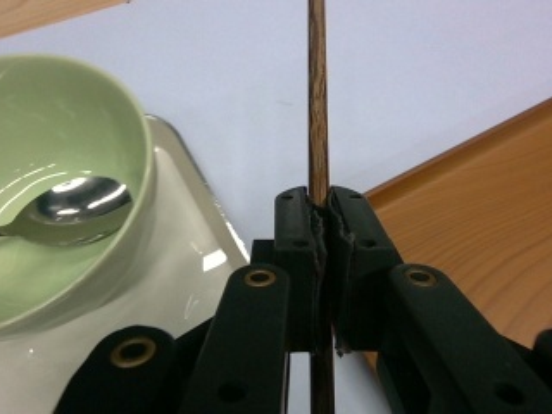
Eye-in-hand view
[request] Locate the green bowl and estimate the distance from the camera (centimeters). Don't guess: give "none" if it isn't shown.
[reply] column 19, row 130, 17.9 centimeters
[request] What distance separates the white dish near column 185, row 257 from the camera? Don't guess: give "none" if it isn't shown.
[reply] Approximately 18.8 centimeters.
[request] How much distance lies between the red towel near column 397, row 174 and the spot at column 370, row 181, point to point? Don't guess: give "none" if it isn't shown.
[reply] none
[request] Where in the image do you see the metal spoon, and how far from the camera (in centimeters)? Don't guess: give "none" if it isn't shown.
[reply] column 64, row 207, 17.0 centimeters
[request] How far is the spot at column 30, row 330 from where the picture was taken?
[reply] 13.0 centimeters or so.
